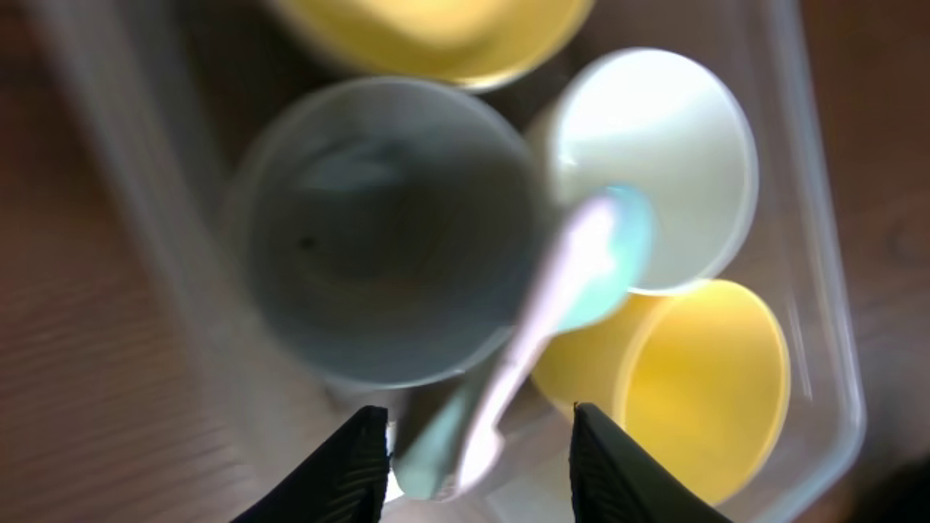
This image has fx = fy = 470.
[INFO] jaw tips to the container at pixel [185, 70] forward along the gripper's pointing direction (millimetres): 114
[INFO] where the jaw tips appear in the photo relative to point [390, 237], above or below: below
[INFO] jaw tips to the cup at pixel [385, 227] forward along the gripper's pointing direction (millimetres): 110
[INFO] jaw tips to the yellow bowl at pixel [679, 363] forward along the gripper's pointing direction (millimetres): 90
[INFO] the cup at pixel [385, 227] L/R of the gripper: left
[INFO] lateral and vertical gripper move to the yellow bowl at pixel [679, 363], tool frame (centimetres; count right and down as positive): [+9.0, +5.4]
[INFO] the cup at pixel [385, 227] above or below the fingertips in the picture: above
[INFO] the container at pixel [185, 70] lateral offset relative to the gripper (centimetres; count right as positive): -10.3
